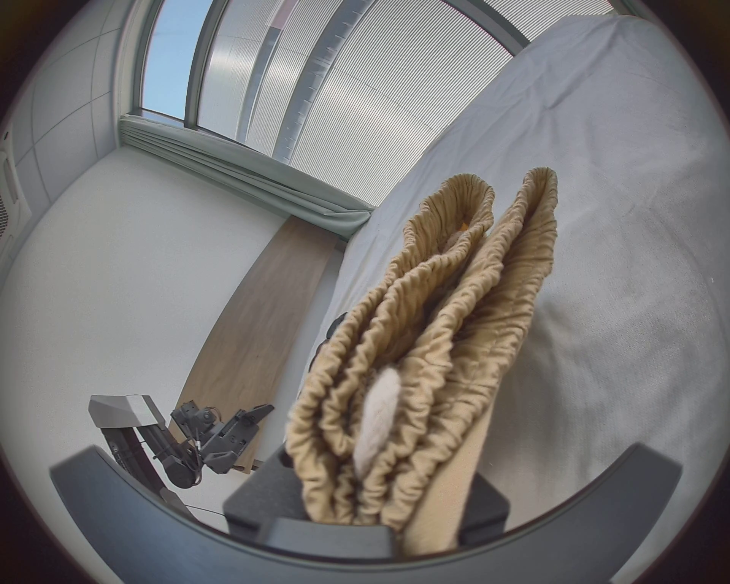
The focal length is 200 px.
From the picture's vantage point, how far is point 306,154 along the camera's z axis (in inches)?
40.97

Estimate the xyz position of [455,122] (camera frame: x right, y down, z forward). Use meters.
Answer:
(0.408, -0.756, 0.654)

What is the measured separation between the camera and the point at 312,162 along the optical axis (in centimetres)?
107.6

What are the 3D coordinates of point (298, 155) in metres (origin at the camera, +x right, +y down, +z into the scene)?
(-0.413, -0.862, 1.055)

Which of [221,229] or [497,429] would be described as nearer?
[497,429]

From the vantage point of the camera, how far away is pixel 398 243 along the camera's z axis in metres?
0.591

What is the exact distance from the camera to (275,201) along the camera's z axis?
1170mm

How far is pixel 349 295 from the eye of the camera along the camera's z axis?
76.8cm

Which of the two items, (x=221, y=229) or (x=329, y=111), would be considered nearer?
(x=329, y=111)

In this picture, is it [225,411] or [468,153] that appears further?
[225,411]

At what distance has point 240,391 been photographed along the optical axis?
2.378ft

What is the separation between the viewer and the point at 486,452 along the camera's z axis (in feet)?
0.473

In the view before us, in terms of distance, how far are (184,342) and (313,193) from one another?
1.106m

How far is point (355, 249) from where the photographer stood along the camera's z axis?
44.24 inches

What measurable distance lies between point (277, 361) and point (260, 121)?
4.740ft

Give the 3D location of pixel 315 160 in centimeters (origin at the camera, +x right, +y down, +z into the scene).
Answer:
(-30.3, -81.8, 106.5)

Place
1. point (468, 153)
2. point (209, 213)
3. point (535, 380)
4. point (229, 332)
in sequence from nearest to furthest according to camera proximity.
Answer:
point (535, 380) < point (468, 153) < point (229, 332) < point (209, 213)

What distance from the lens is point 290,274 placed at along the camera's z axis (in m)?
1.118

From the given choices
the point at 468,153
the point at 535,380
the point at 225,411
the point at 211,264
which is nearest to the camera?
the point at 535,380

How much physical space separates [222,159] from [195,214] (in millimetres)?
409

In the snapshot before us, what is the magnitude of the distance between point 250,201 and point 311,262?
699 mm

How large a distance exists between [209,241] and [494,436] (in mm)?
1430

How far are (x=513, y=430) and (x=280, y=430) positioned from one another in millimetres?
909
